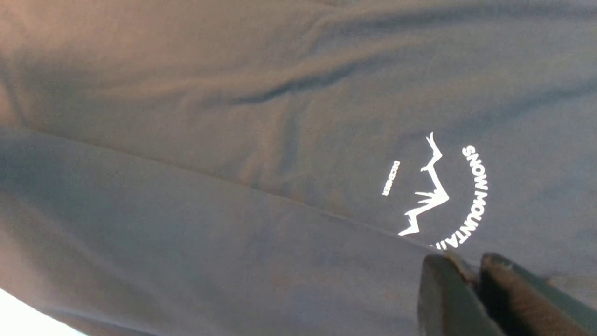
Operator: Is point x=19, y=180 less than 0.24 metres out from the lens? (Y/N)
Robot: N
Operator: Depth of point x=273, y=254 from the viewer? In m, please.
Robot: 0.333 metres
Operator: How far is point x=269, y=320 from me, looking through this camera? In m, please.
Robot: 0.325 metres
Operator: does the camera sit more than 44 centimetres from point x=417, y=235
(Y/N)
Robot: N
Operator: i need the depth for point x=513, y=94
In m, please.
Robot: 0.338 metres
